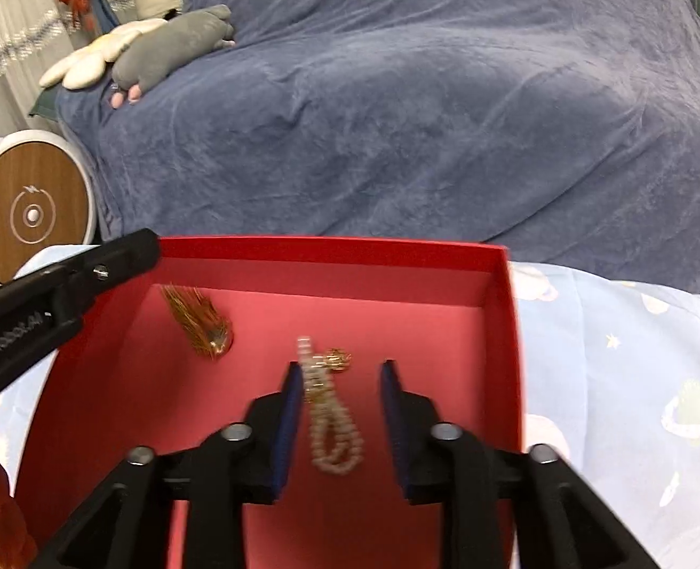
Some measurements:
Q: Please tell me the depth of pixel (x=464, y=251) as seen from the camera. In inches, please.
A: about 5.9 in
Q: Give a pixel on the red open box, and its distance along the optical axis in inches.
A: (x=501, y=322), 5.3 in
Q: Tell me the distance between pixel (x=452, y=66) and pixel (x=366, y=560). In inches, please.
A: about 25.1 in
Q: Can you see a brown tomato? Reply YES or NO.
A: NO
